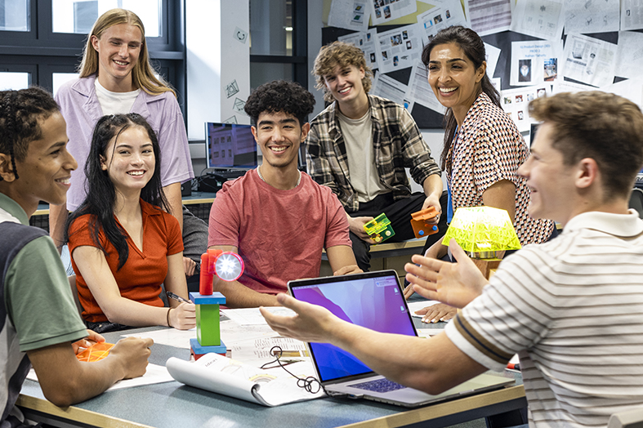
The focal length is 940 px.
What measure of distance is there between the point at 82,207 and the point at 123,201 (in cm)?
11

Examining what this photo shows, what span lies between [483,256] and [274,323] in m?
0.78

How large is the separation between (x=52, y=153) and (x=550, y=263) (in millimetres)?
949

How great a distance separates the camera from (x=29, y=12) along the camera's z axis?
20.4 feet

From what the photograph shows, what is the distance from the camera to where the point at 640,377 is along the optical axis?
138 cm

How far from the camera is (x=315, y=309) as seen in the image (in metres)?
1.52

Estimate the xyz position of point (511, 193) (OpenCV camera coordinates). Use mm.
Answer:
(530, -58, 2626)

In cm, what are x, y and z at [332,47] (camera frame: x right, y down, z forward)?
(5, -68, 384)

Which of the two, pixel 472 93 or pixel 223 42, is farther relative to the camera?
pixel 223 42

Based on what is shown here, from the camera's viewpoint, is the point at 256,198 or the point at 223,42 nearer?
the point at 256,198

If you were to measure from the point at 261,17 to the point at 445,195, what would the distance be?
323 cm

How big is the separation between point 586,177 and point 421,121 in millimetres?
5616

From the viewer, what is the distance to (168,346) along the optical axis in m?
2.16

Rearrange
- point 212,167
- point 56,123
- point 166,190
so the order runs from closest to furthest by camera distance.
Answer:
1. point 56,123
2. point 166,190
3. point 212,167

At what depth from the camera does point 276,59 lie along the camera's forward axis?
290 inches

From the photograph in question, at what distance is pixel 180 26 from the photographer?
6.95 meters

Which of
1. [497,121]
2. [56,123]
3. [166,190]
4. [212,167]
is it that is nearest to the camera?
[56,123]

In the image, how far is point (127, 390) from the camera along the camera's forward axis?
1.76 m

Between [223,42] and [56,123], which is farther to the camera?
[223,42]

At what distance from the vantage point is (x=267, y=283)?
111 inches

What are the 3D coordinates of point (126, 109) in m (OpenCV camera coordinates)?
(-0.73, -0.39, 3.52)

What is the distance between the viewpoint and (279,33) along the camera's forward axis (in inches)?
293

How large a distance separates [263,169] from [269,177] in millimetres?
34
